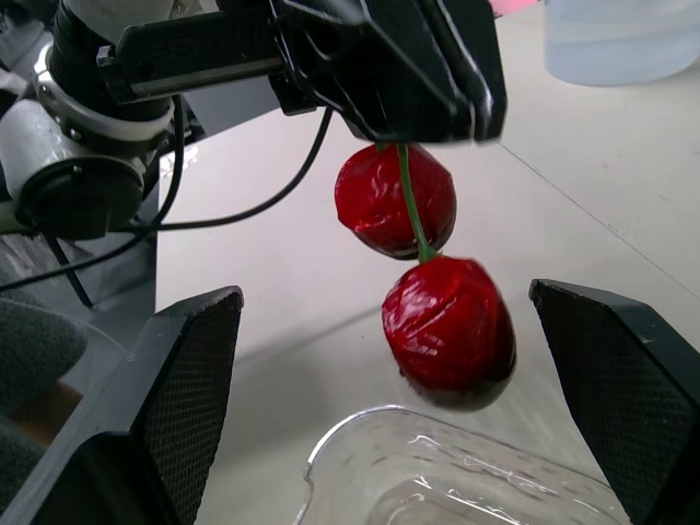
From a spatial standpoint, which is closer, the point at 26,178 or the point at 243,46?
the point at 243,46

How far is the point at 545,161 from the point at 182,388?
42.5 centimetres

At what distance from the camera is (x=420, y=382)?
79 millimetres

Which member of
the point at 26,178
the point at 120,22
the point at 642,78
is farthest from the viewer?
the point at 642,78

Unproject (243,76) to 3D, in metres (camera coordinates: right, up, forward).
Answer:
(-0.030, 0.053, 0.119)

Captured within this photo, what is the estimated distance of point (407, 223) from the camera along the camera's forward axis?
0.307ft

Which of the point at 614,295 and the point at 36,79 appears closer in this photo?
the point at 614,295

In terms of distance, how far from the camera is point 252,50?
11.2 cm

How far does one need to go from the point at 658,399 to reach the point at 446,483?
0.700ft

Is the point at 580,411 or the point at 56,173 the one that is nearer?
the point at 580,411

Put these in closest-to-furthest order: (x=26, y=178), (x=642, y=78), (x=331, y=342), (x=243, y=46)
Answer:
1. (x=243, y=46)
2. (x=26, y=178)
3. (x=331, y=342)
4. (x=642, y=78)

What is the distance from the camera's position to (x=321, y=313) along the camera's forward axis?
35.6cm

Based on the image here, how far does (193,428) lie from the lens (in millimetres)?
68

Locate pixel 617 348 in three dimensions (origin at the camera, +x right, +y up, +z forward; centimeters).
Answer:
(4.4, -1.4, 7.1)

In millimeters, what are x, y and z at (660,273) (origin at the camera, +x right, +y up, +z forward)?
(217, -7, 299)

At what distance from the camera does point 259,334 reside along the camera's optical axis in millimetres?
359

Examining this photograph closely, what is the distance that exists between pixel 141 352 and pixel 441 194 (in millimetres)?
67

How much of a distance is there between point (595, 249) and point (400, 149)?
0.297 metres

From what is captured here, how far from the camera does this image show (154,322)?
0.235 feet

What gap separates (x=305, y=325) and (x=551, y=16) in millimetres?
446

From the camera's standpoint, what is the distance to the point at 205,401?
0.073 m

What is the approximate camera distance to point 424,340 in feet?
0.256
